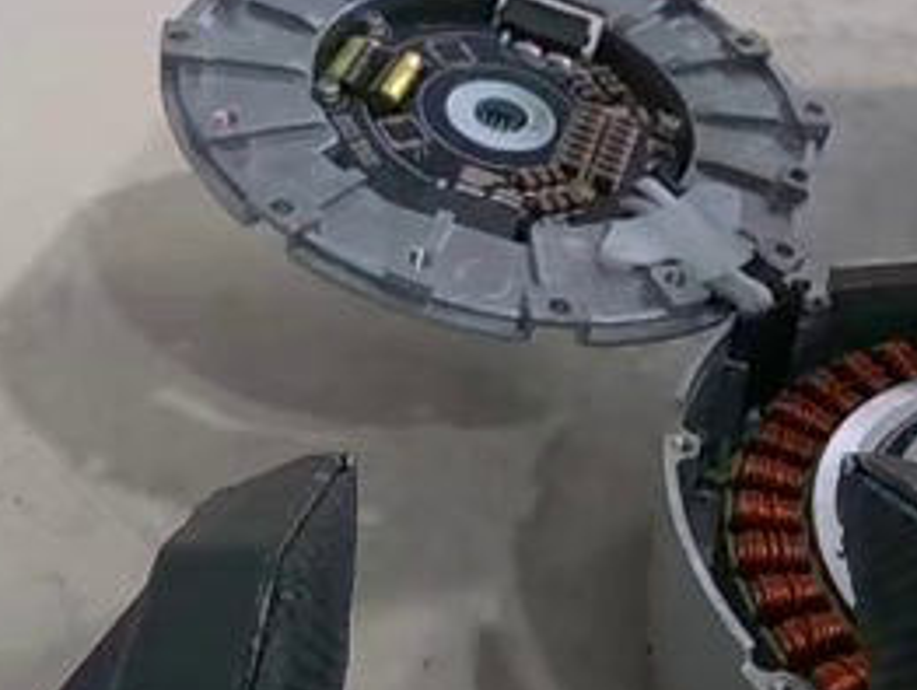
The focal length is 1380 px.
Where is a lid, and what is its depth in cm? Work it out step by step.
Pixel: (505, 127)
Edges: (176, 20), (789, 217)
Span in the image = sqrt((789 - 176)^2 + (217 - 20)^2) = 644 px
Physical span ≈ 8.1 cm
Depth = focal length * physical span / span in the image = 1380 * 8.1 / 644 = 17.4 cm
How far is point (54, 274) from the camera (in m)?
0.212
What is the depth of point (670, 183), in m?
0.174
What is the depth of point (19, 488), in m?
0.177
